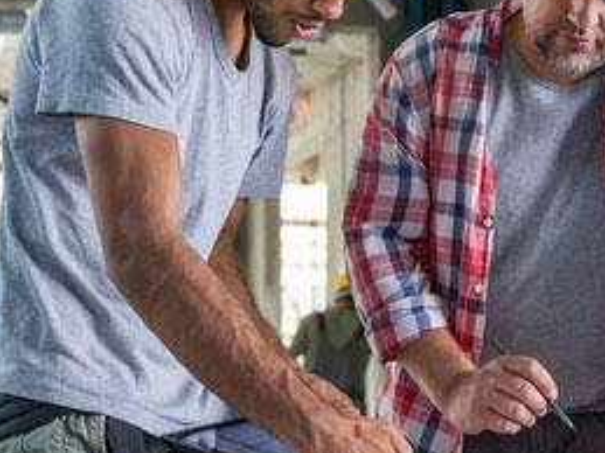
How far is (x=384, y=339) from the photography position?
1746 mm

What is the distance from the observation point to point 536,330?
1823mm

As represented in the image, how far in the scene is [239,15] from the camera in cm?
165

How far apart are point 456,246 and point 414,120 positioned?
0.61 ft

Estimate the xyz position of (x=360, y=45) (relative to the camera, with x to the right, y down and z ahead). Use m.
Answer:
(0.40, -1.23, 8.75)

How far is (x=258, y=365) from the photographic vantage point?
4.20ft

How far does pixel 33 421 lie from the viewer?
1445 millimetres

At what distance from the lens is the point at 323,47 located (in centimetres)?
881

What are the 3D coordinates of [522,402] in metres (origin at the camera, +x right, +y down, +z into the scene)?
(0.25, 0.20, 1.48)

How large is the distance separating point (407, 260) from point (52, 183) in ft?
1.80

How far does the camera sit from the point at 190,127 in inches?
63.1

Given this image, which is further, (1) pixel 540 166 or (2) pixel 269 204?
(2) pixel 269 204

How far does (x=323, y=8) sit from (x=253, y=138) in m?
0.23

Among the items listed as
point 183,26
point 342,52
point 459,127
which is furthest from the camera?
point 342,52

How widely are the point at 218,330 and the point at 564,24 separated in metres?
0.76

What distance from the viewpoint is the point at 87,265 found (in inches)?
59.1

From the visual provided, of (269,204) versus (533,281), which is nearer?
(533,281)

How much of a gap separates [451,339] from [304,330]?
6.14 m

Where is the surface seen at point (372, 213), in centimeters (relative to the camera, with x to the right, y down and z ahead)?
(10, -2, 185)

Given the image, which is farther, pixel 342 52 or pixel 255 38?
pixel 342 52

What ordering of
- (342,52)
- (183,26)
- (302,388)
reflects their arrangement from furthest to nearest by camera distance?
(342,52) → (183,26) → (302,388)

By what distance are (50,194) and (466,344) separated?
624 millimetres

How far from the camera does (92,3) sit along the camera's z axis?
144cm
